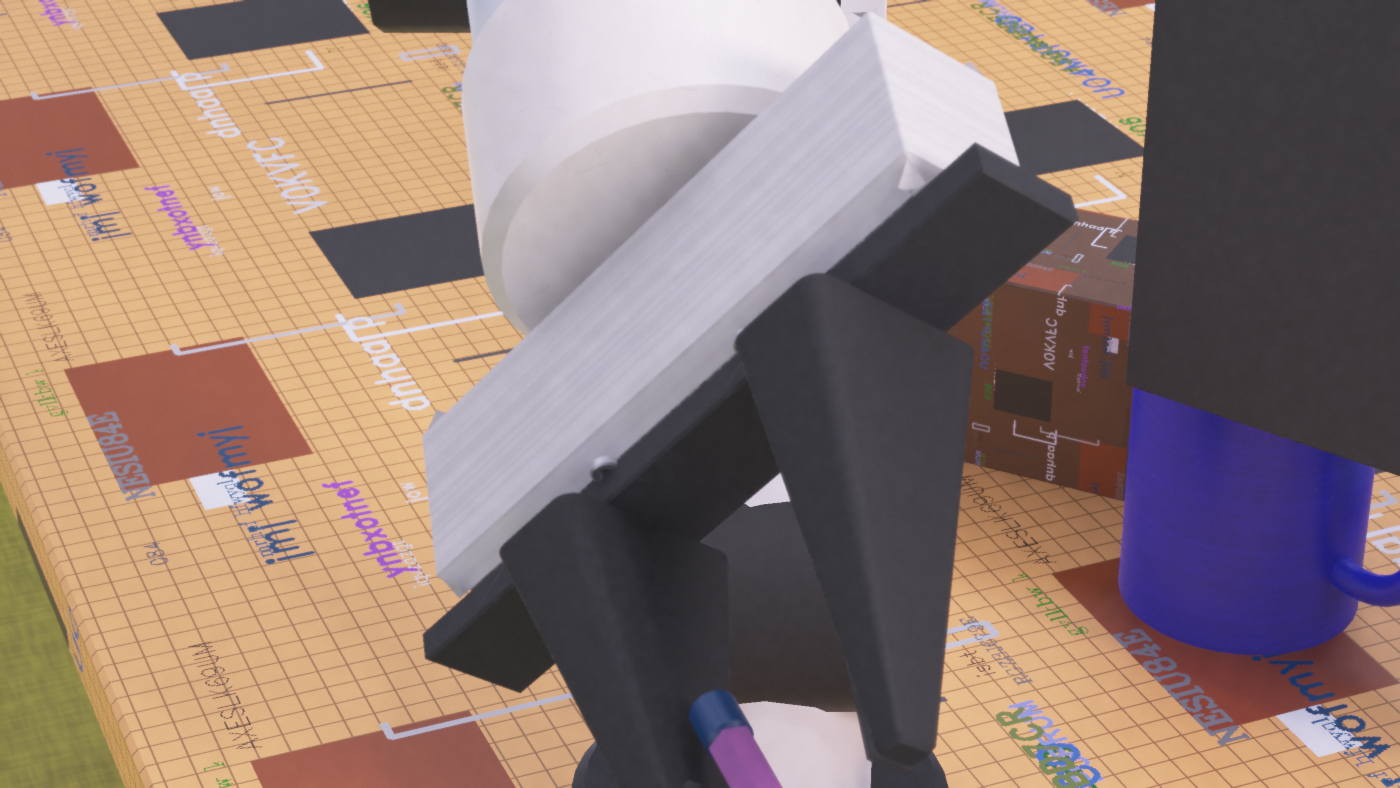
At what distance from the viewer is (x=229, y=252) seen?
3.829ft

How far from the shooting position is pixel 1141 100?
1.303m

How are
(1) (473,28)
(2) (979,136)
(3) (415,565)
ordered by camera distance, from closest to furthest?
(2) (979,136)
(1) (473,28)
(3) (415,565)

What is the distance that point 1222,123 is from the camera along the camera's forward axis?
2.556 feet

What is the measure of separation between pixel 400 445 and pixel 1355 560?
0.336 metres

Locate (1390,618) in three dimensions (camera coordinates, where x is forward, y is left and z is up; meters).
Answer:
(0.927, -0.221, -0.072)

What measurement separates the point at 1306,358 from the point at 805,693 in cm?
17.2

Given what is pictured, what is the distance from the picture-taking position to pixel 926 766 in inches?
31.40

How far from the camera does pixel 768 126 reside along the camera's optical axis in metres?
0.437

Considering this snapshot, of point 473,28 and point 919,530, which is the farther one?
point 473,28

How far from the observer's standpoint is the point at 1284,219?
77.8 centimetres

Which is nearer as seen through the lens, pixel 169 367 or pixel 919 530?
pixel 919 530

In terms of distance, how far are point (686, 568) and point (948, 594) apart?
0.059 m

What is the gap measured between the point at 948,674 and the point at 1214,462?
0.105 metres

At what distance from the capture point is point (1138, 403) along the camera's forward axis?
2.962ft

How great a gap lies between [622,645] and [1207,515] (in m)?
0.495

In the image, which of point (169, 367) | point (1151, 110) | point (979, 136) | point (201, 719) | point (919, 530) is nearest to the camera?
point (919, 530)

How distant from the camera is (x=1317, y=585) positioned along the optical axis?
35.47 inches

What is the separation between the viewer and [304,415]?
1047mm

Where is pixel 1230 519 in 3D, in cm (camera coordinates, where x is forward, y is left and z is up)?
(88.7, -16.3, -3.8)

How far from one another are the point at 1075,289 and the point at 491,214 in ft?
1.762

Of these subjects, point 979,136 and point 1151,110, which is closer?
point 979,136

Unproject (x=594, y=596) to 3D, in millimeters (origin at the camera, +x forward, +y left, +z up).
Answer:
(429, 16, -30)
